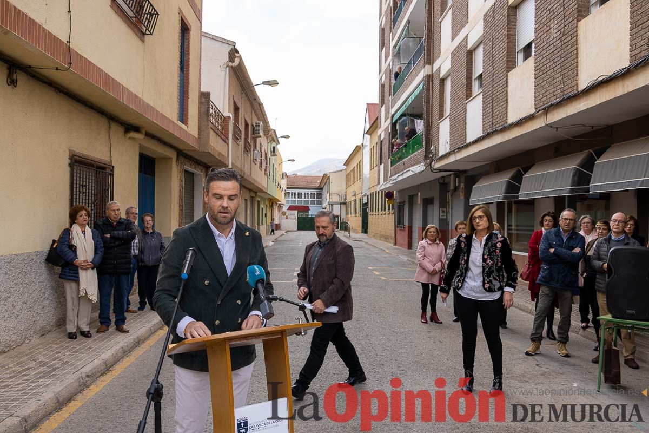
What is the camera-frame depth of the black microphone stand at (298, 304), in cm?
299.4
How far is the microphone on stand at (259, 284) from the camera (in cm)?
245.1
